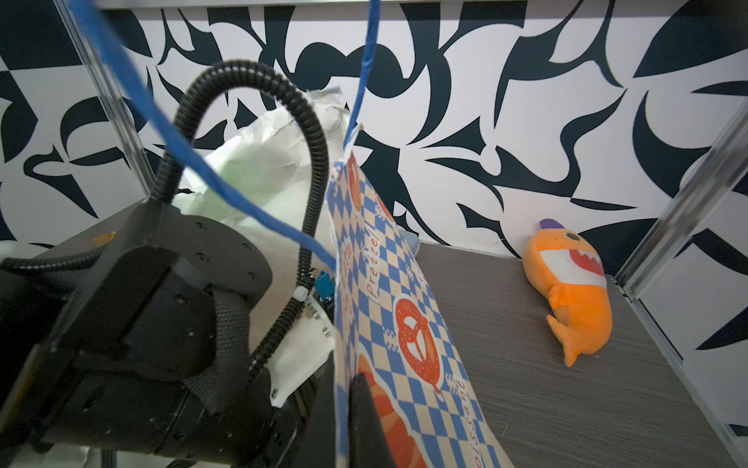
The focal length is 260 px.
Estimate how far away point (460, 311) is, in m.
0.431
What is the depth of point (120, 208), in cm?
71.8
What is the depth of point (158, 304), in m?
0.114
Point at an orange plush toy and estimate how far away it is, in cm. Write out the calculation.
Pixel: (565, 273)
Opposite edges: (542, 220), (599, 349)
Size in the image = √((599 - 542)² + (349 - 220)²) = 141 px
Real size ≈ 23.6 cm
Distance = focal length · real size / size in the image = 260 · 23.6 / 141 = 43.5 cm
